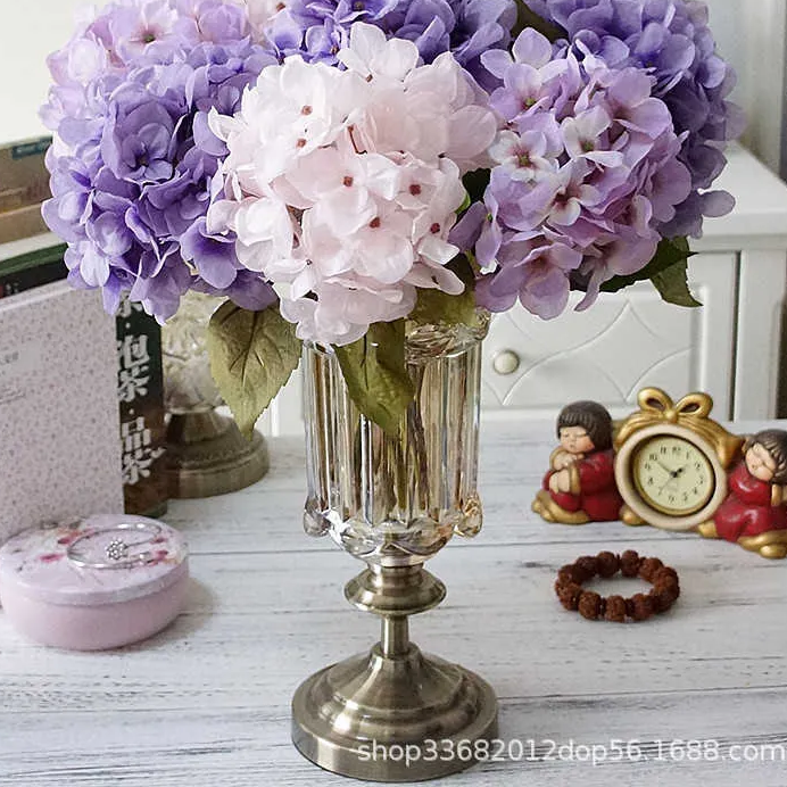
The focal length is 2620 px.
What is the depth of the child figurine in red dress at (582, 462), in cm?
178.3
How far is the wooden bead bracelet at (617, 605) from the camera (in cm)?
167.6
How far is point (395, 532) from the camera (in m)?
1.512
